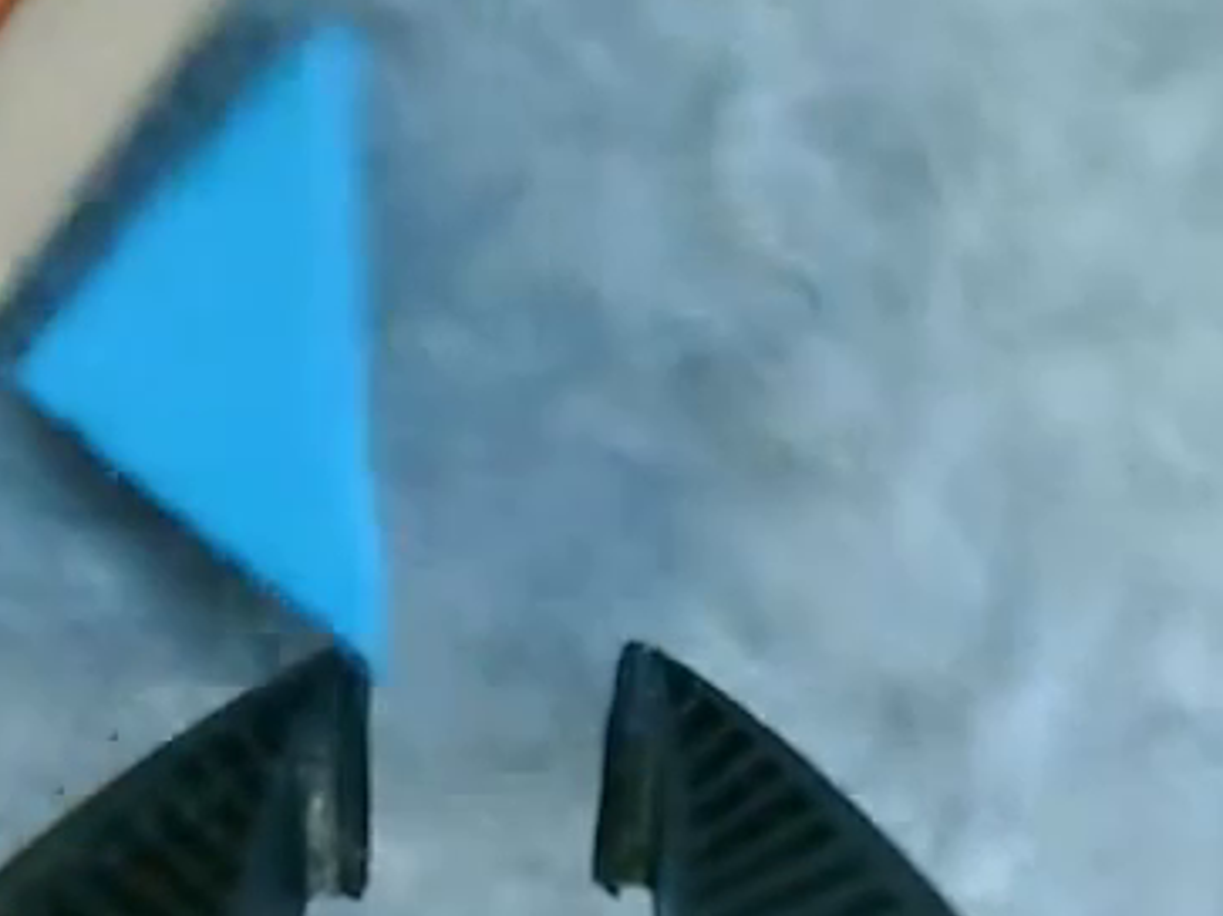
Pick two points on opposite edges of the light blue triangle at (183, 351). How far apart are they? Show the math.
Real size ≈ 2.4 cm
Edges: (24, 358), (364, 344)
Size in pixels = √((364 − 24)² + (358 − 344)²) = 340 px
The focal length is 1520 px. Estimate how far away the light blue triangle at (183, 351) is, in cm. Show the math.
Distance = focal length × real size / size in pixels = 1520 × 2.4 / 340 = 10.7 cm
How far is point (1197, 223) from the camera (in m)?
0.126
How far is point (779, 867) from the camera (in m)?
0.098
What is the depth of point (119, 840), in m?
0.099
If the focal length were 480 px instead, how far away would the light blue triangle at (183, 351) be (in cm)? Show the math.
Distance = focal length × real size / size in pixels = 480 × 2.4 / 340 = 3.4 cm
